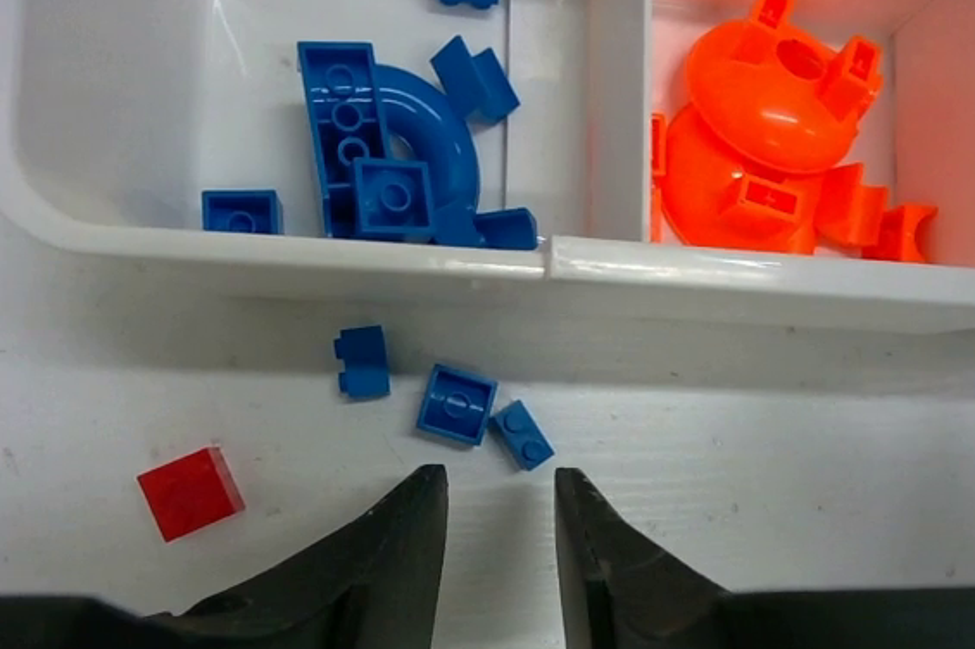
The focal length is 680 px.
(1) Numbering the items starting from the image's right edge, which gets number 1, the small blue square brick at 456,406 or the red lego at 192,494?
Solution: the small blue square brick
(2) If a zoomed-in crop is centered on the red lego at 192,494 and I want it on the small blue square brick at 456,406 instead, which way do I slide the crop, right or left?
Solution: right
